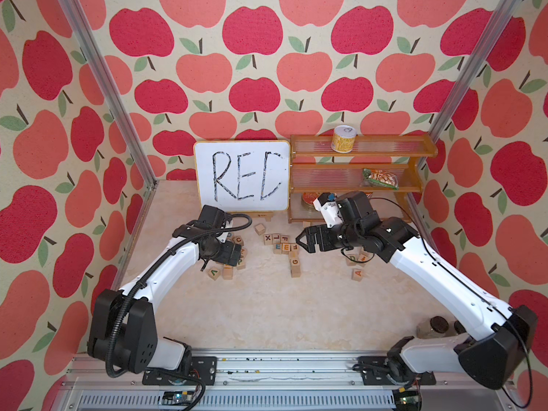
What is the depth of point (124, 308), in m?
0.42
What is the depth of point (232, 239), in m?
1.00
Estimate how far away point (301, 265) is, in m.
0.96
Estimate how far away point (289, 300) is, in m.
0.89
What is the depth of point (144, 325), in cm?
42.0
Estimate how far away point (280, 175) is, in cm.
99.4
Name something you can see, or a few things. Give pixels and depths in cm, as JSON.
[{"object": "plain wooden block", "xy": [260, 230], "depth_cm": 103.2}, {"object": "green snack bag", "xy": [382, 177], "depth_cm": 95.5}]
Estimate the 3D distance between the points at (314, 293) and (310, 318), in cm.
8.7
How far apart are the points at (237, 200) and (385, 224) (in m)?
0.60
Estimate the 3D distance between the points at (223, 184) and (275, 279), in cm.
39.6
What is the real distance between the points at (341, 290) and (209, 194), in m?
0.59
